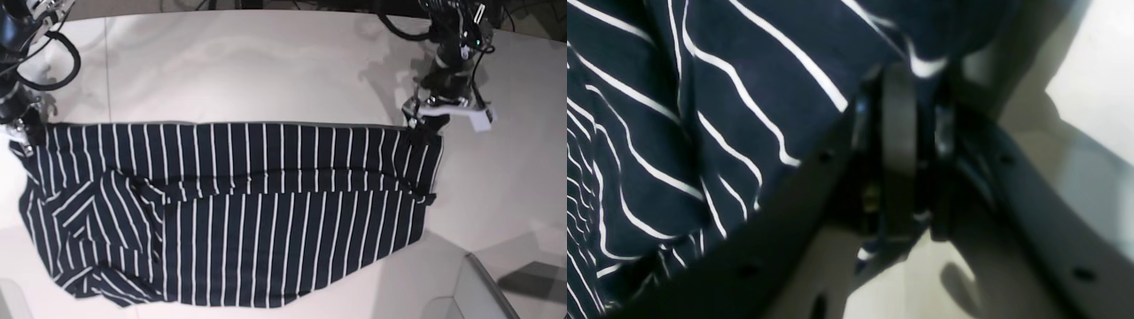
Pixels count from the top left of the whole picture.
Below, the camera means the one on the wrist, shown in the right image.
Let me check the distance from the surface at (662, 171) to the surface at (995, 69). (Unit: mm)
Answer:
About 159 mm
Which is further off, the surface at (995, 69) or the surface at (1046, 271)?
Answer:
The surface at (995, 69)
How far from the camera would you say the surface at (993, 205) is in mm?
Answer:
About 71 mm
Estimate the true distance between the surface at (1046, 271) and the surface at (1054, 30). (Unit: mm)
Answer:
About 62 mm
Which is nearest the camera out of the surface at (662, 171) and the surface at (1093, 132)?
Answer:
The surface at (1093, 132)
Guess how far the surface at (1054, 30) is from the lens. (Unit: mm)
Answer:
About 90 mm
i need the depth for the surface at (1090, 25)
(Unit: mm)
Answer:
About 84 mm
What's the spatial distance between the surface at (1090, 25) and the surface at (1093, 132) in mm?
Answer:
About 26 mm
